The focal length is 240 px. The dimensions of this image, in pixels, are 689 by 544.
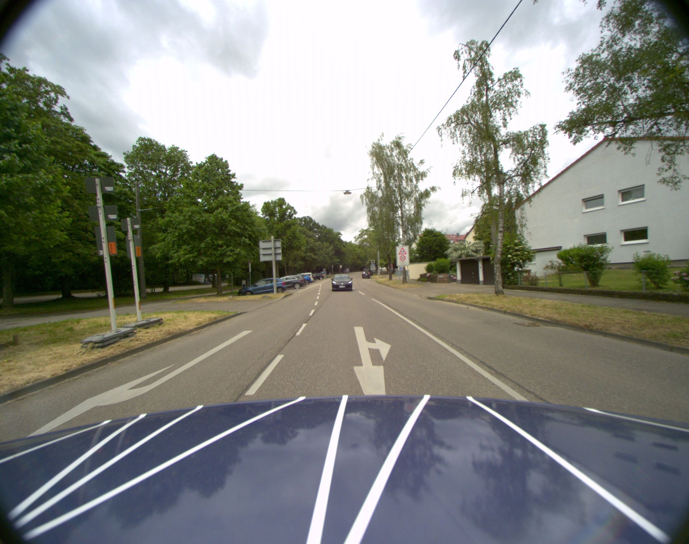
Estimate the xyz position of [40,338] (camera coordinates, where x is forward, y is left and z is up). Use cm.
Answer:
(691, 873, -182)

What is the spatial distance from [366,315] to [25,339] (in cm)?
1011

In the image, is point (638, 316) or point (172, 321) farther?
point (172, 321)

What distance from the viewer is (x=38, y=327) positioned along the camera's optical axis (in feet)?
28.6

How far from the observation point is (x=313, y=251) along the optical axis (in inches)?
2246

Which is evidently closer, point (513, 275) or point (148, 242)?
point (513, 275)

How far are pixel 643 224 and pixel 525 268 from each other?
8830 mm

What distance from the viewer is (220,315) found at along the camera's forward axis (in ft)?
33.1

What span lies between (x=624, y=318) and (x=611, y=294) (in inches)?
184

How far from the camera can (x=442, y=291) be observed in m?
17.9

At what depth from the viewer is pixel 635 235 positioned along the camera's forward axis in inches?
718

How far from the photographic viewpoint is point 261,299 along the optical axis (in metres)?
16.2

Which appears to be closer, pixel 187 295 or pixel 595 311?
pixel 595 311

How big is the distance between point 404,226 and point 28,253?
24534 mm

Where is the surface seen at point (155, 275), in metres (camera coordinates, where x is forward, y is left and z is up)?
(22.76, 17.95, -0.02)

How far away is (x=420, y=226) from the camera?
2480cm

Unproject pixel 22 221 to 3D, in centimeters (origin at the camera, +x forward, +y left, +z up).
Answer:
(529, 707, 117)

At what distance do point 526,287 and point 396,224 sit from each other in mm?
13299

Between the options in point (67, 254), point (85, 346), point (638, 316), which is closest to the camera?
point (85, 346)

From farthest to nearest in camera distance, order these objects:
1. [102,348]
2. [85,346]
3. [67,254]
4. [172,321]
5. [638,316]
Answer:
1. [67,254]
2. [172,321]
3. [638,316]
4. [85,346]
5. [102,348]

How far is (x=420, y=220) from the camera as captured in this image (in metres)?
25.5

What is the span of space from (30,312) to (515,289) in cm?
2732

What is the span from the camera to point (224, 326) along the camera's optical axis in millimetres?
8449
